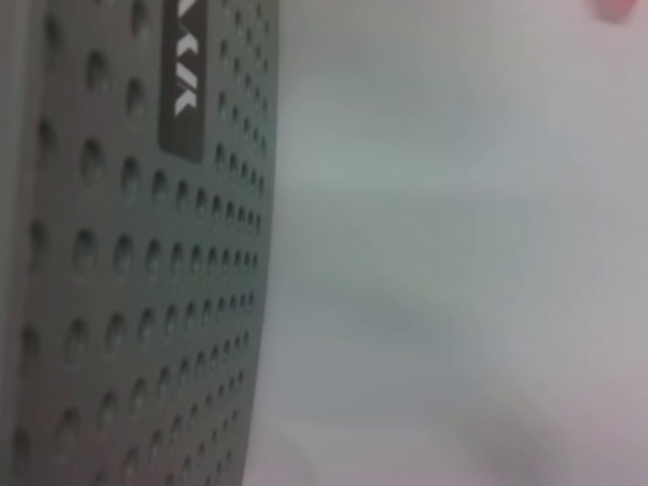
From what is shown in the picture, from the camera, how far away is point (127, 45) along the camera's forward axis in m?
0.08

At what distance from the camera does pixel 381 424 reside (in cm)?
19.3

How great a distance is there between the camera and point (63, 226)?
0.07m

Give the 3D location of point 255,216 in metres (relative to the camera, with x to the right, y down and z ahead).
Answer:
(-0.016, -0.008, 0.162)

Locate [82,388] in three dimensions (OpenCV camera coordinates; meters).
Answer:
(-0.028, 0.017, 0.074)

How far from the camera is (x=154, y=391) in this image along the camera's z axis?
0.10 m

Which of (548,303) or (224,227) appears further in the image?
(548,303)

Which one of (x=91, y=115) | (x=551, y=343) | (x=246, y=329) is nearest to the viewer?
(x=91, y=115)

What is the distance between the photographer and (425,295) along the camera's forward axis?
192 millimetres

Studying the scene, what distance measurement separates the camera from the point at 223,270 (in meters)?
0.13

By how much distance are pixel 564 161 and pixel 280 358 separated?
4.22 inches

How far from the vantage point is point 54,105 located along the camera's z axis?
0.203 feet

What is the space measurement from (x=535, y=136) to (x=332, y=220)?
0.07 meters

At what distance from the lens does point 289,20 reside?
0.655ft

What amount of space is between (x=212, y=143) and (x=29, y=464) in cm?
6.8

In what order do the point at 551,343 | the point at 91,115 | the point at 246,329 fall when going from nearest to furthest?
the point at 91,115 < the point at 246,329 < the point at 551,343

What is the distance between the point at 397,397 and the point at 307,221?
0.204ft

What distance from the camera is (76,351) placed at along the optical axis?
2.81 inches

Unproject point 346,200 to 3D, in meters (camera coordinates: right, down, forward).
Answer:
(0.009, -0.015, 0.196)

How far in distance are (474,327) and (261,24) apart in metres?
0.11

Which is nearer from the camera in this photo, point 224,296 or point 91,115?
point 91,115

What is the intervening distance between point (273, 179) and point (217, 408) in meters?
0.08

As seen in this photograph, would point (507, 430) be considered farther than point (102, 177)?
Yes
